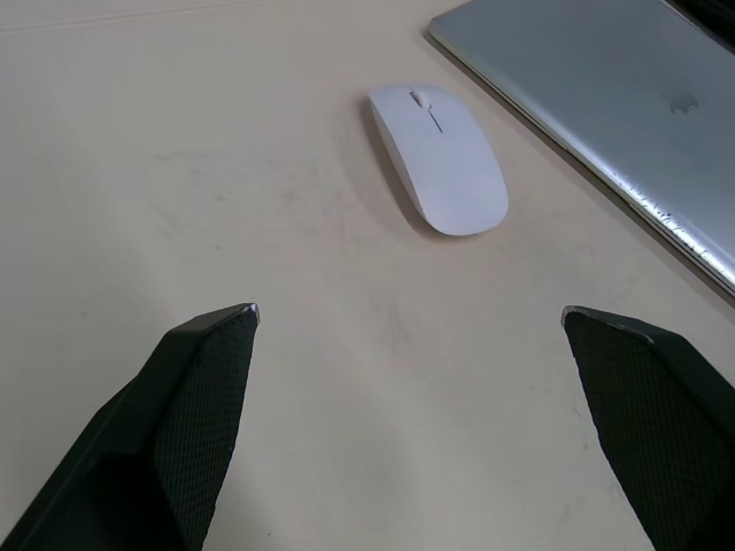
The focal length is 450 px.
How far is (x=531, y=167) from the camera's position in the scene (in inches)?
10.03

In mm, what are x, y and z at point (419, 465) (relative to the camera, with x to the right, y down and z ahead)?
(17, 67, 159)

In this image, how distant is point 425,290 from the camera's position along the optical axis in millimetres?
200

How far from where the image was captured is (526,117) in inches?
11.04

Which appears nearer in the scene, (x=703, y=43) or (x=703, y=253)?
(x=703, y=253)

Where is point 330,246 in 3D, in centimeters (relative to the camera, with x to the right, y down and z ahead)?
(-1.8, -1.3, 20.5)

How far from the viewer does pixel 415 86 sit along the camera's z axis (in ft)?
0.857

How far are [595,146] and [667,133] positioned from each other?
0.060 metres

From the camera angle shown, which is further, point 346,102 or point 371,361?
point 346,102

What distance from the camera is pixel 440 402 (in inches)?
6.82

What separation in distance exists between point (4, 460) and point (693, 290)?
0.297 metres

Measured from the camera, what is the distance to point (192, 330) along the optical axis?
77mm

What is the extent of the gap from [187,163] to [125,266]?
0.202 feet

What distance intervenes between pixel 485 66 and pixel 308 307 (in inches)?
8.36

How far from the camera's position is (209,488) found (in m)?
0.073

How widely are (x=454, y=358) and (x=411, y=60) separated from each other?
8.03 inches

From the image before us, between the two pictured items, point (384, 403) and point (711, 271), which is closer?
point (384, 403)

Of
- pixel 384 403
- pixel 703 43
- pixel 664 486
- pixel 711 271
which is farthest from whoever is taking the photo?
pixel 703 43

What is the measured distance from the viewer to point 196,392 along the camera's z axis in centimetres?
6.8

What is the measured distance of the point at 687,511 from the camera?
0.063m

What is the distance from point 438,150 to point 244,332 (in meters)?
0.175

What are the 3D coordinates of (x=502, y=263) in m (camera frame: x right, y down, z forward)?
(0.063, -0.006, 0.215)

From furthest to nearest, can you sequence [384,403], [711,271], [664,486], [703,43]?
1. [703,43]
2. [711,271]
3. [384,403]
4. [664,486]
